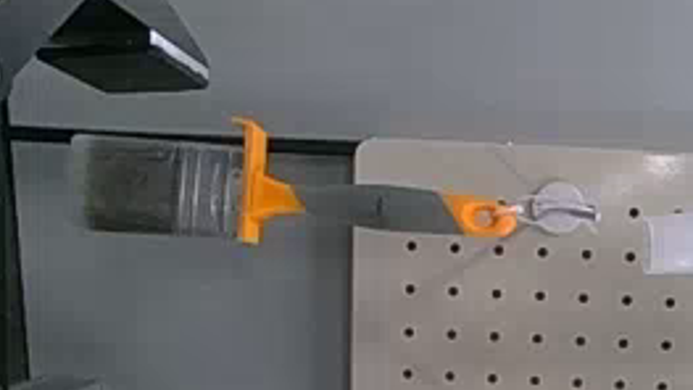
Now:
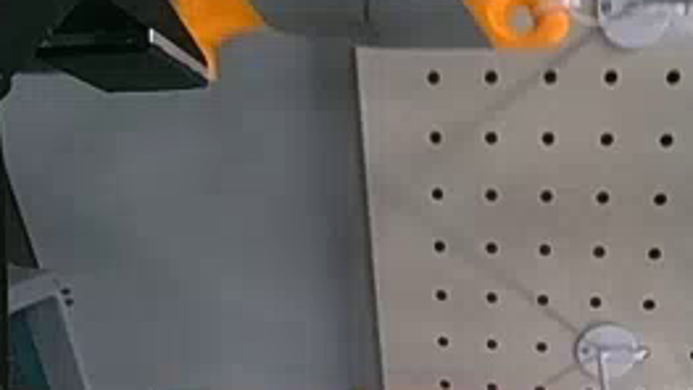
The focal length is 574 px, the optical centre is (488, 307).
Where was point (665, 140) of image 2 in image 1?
[582, 298]
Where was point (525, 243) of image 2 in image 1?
[477, 373]
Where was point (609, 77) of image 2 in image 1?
[542, 252]
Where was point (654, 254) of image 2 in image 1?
[577, 383]
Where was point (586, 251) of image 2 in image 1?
[525, 380]
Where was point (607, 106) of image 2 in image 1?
[540, 272]
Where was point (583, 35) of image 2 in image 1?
[522, 226]
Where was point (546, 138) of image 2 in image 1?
[495, 293]
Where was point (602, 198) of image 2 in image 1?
[536, 339]
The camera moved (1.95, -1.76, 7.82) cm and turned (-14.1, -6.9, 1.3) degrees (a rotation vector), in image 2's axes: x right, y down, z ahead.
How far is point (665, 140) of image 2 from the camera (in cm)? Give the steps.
Match in image 1: (582, 298)
Lens distortion: small
With the camera's turn undone = (582, 298) rotated by (14.1, 6.9, -1.3) degrees = (658, 148)
Disparity in y = 148 − 140 = 8 px, too small to triangulate
Depth by eye ≈ 27.9 cm
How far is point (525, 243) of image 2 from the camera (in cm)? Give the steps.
Match in image 1: (477, 373)
Lens distortion: small
With the camera's turn undone = (477, 373) rotated by (14.1, 6.9, -1.3) degrees = (547, 230)
Disparity in x = 547 − 525 = 22 px
Pixels from centre = 547 − 488 = 59 px
Depth = (focal length × move right − pixels from centre × move ahead) / disparity = (574 × 1.95 − 59 × 7.82) / 22 = (1119.3 − 461.38) / 22 = 657.92 / 22 = 29.9 cm
